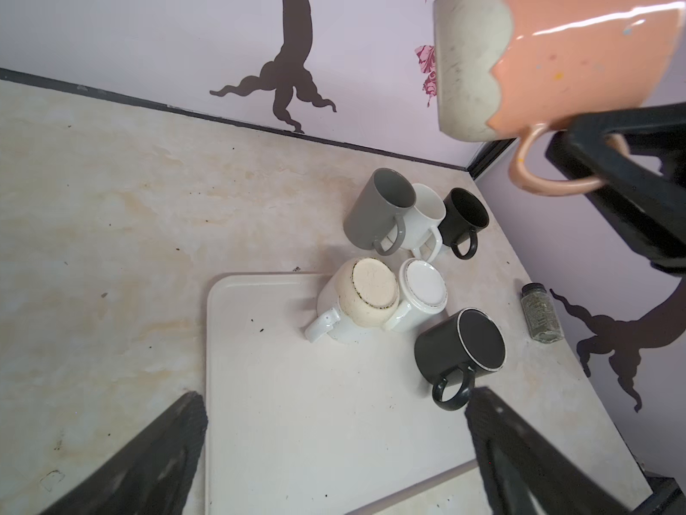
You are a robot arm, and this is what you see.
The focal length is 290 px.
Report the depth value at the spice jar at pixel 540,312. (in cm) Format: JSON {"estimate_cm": 58.5}
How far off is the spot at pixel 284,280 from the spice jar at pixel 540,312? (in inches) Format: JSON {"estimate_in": 20.0}
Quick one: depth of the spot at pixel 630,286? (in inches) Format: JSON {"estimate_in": 23.4}
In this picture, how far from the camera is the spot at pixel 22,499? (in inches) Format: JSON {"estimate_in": 9.1}
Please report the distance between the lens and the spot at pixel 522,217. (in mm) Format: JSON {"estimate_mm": 774}
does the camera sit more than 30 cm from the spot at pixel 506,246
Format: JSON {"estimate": true}
